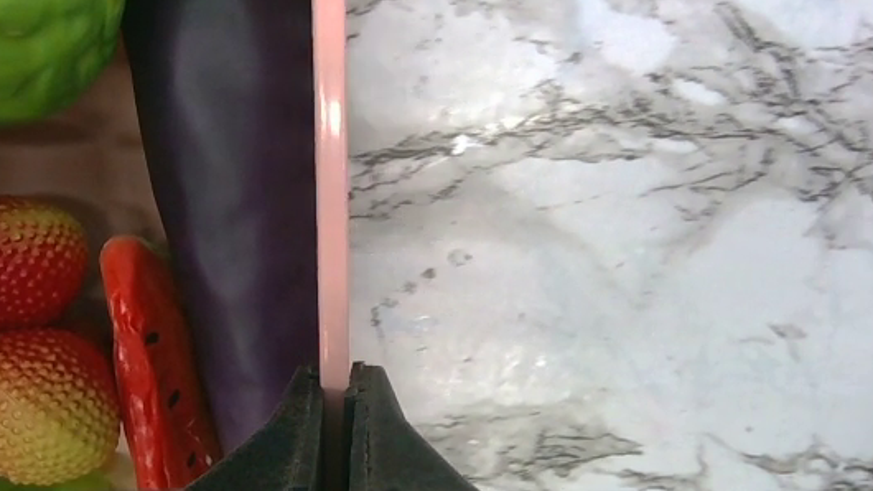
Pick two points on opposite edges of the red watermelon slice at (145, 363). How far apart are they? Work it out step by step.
Real size: about 1.9 cm
Edges: (114, 370), (191, 353)
Apparent size = sqrt((191 - 114)^2 + (370 - 353)^2) = 79 px
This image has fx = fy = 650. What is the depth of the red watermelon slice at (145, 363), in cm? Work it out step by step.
Distance from the camera = focal length * real size / apparent size = 650 * 1.9 / 79 = 15.6 cm
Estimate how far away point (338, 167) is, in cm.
11.6
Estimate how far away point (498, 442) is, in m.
0.24
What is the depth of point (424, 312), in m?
0.23
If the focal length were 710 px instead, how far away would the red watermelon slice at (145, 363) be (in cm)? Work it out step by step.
Distance from the camera = focal length * real size / apparent size = 710 * 1.9 / 79 = 17.1 cm
